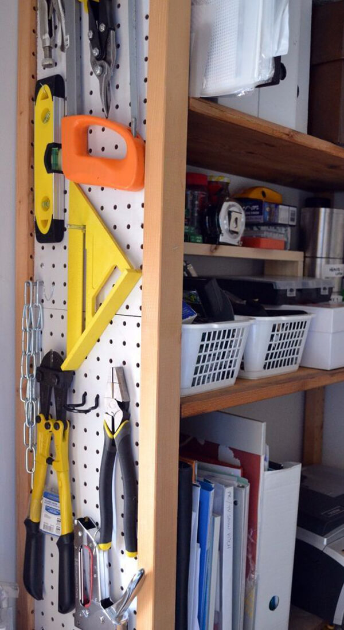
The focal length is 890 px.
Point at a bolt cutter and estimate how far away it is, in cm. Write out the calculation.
Location: (61, 468)
Edges: (51, 350), (59, 611)
Size in the image = sqrt((59 - 51)^2 + (611 - 350)^2) = 261 px
Actual size: about 40.4 cm
Depth = focal length * actual size / size in the image = 890 * 40.4 / 261 = 137.8 cm
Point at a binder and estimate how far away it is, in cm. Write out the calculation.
Location: (204, 540)
Edges: (202, 629), (206, 481)
Size in the image = sqrt((206 - 202)^2 + (629 - 481)^2) = 148 px
Actual size: about 22.9 cm
Depth = focal length * actual size / size in the image = 890 * 22.9 / 148 = 137.7 cm
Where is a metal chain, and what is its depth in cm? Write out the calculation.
Location: (31, 367)
Edges: (31, 482), (32, 282)
Size in the image = sqrt((32 - 31)^2 + (482 - 282)^2) = 200 px
Actual size: about 32.1 cm
Depth = focal length * actual size / size in the image = 890 * 32.1 / 200 = 142.8 cm
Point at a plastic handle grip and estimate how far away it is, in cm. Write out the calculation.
Location: (128, 486)
Edges: (123, 423), (132, 554)
Size in the image = sqrt((132 - 123)^2 + (554 - 423)^2) = 131 px
Actual size: about 18.5 cm
Depth = focal length * actual size / size in the image = 890 * 18.5 / 131 = 125.7 cm
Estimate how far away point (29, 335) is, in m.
1.44
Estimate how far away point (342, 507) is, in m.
1.78
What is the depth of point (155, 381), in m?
1.21
